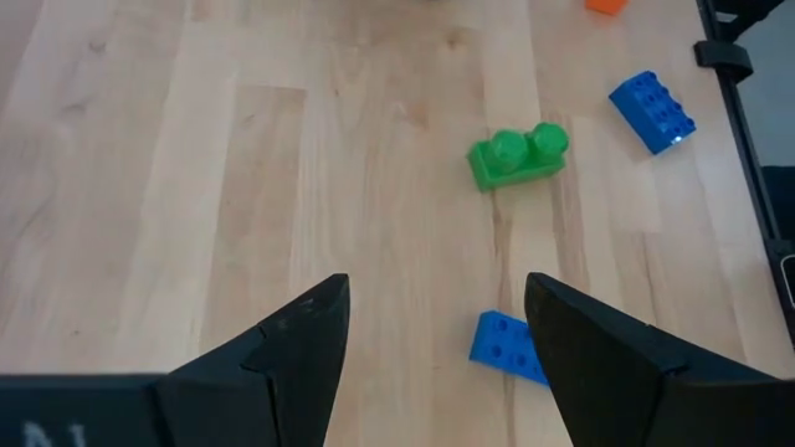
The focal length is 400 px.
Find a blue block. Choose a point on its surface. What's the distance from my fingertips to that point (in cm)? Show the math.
Where the fingertips would meet: pixel (438, 298), depth ≈ 11.0 cm
Blue block: pixel (661, 123), depth ≈ 31.9 cm
Forward = object depth - fingertip depth = 31.9 - 11.0 = 20.9 cm
Right of the fingertips ≈ 19.8 cm
Down from the fingertips ≈ -10.3 cm
Total distance = √(forward² + right² + down²) = √(20.9² + 19.8² + (-10.3)²) = 30.6 cm
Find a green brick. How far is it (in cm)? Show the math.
Position in the image: (512, 159)
Edges: (471, 166), (567, 143)
Size in pixels = √((567 - 471)² + (166 - 143)²) = 99 px
Real size ≈ 6.8 cm
Depth = focal length · real size / size in pixels = 400 · 6.8 / 99 = 27.5 cm
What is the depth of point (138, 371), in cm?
22.6
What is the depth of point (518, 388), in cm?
25.7
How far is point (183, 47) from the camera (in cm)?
29.2
